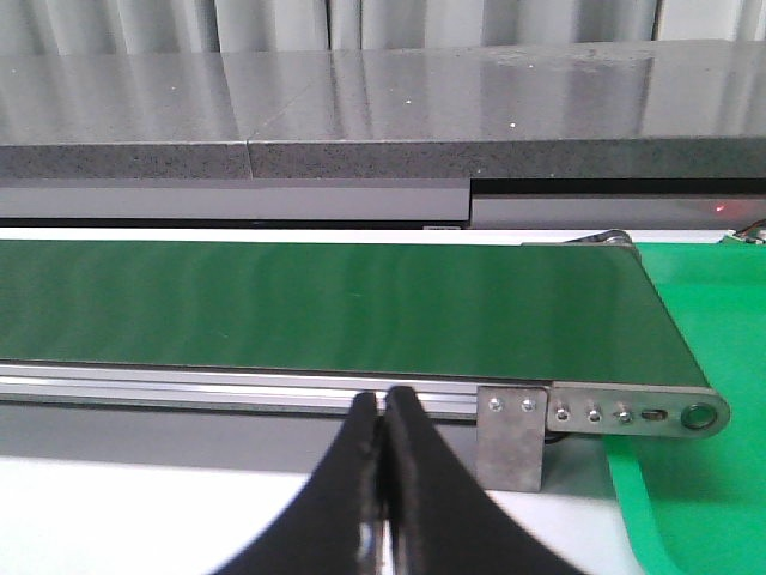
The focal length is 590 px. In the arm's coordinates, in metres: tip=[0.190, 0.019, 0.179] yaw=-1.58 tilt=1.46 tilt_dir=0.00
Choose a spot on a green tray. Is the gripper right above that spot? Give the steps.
Green tray: at (706, 347)
Going straight down, the gripper lands: below the image
Offset right in the image: about 0.222 m
Offset up in the image: about 0.263 m
Image right, in the arm's axes = (cos(yaw), sin(yaw)) = (cos(-1.58), sin(-1.58)) = (-0.009, -1.000)
Image up, in the arm's axes = (-sin(yaw), cos(yaw)) = (1.000, -0.009)
Move = offset right * image right + offset up * image up = 0.222 * (-0.009, -1.000) + 0.263 * (1.000, -0.009) = (0.261, -0.224) m
Goal = tip + move = (0.190, 0.019) + (0.261, -0.224) = (0.451, -0.205) m
Distance to move = sqrt(0.261^2 + (-0.224)^2) = 0.344 m
Lined up (within 0.02 m)? 0.344 >= 0.02, so no
